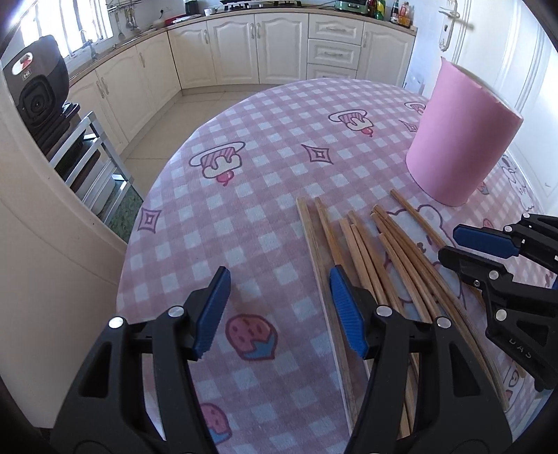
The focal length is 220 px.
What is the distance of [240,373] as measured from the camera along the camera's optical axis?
0.10 meters

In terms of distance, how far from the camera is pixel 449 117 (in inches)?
4.25

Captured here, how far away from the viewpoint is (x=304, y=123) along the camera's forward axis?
0.21m

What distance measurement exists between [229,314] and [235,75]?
78.31 inches

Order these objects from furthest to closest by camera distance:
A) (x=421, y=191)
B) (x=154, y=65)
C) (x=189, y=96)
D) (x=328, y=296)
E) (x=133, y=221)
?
(x=189, y=96), (x=154, y=65), (x=133, y=221), (x=421, y=191), (x=328, y=296)

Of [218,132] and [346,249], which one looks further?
[218,132]

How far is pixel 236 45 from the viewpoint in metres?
1.32

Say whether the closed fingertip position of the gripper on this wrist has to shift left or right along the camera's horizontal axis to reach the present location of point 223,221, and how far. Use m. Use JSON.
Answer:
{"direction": "left", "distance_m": 0.040}

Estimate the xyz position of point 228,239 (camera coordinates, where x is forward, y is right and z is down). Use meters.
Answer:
(0.141, -0.034, 0.016)

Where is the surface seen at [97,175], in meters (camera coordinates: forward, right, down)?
(0.525, -0.619, -0.134)

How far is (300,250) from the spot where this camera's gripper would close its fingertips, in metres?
0.02

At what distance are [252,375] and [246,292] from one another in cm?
5.1

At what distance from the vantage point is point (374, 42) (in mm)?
1103

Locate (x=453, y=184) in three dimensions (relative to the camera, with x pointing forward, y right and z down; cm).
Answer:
(13.6, 14.4, -2.6)

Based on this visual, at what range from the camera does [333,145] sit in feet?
0.63

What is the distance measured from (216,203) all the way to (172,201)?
4.0cm

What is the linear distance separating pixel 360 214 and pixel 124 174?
814 mm

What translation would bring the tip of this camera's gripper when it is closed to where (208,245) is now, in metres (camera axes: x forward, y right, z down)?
(0.008, -0.048, -0.014)

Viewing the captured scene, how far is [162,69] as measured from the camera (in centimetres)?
132.5

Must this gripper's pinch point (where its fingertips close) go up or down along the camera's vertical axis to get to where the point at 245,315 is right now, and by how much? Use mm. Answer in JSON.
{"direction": "down", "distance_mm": 23}

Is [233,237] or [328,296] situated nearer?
[328,296]

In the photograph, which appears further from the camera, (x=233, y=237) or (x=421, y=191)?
(x=421, y=191)

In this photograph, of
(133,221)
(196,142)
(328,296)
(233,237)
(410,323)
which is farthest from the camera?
(133,221)

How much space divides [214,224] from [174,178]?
0.218 ft

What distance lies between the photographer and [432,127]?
13.0 centimetres

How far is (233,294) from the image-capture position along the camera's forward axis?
12.1 cm

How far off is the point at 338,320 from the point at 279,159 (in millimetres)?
133
